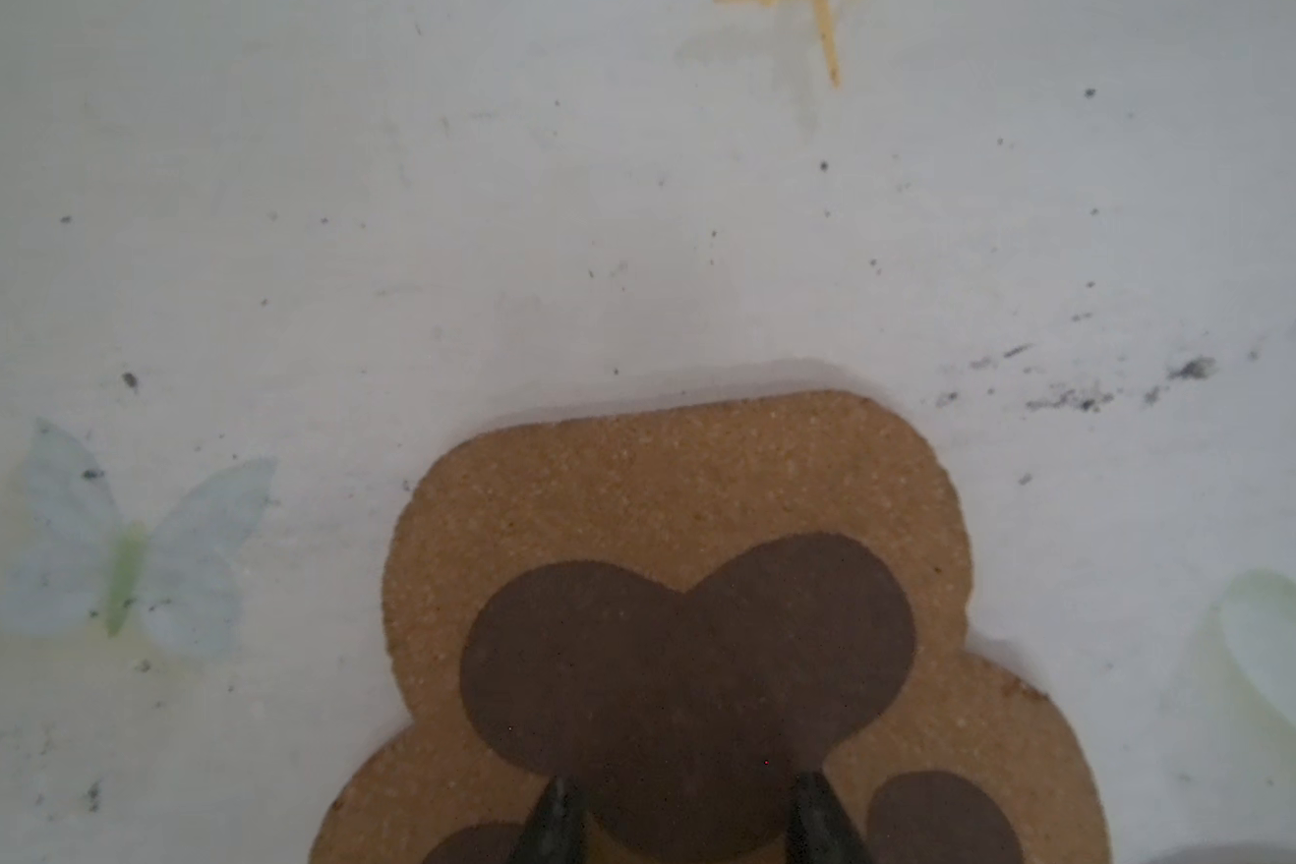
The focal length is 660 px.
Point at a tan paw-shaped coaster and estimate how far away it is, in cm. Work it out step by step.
Position in the image: (677, 594)
Endpoints: (399, 736), (1058, 711)
Apparent size = sqrt((1058 - 399)^2 + (736 - 711)^2) = 659 px
Physical size ≈ 10.1 cm
Distance from the camera = focal length * physical size / apparent size = 660 * 10.1 / 659 = 10.1 cm
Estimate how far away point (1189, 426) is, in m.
0.113
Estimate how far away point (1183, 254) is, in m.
0.116
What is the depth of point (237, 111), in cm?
11.5
